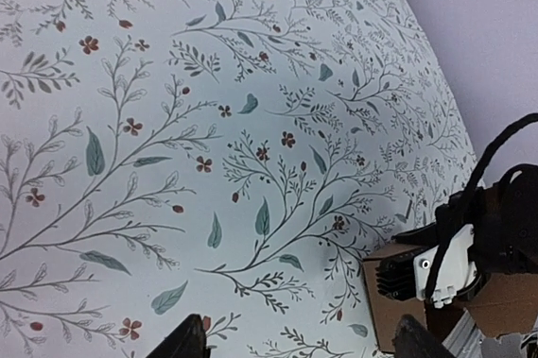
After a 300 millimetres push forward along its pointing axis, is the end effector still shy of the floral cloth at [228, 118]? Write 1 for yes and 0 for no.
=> 0
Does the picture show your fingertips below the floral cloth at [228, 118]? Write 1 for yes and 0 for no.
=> 1
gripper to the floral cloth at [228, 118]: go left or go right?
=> left
